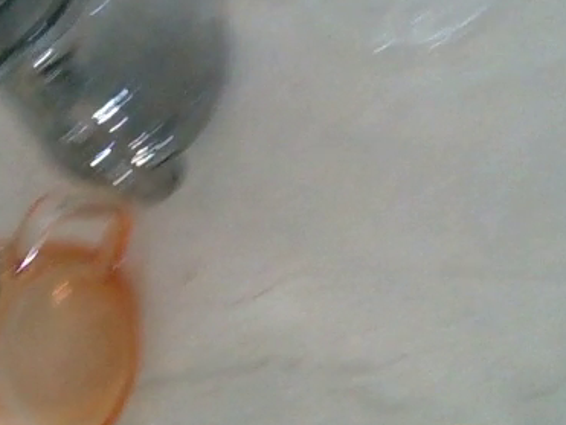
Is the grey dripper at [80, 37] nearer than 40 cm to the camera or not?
yep
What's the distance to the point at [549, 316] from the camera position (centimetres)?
approx. 20.6 cm
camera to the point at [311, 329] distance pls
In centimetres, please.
approx. 23.4 cm
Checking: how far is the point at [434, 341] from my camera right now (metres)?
approx. 0.217 m
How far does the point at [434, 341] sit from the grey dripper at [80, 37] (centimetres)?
approx. 16.5 cm
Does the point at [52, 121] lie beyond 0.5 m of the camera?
nope
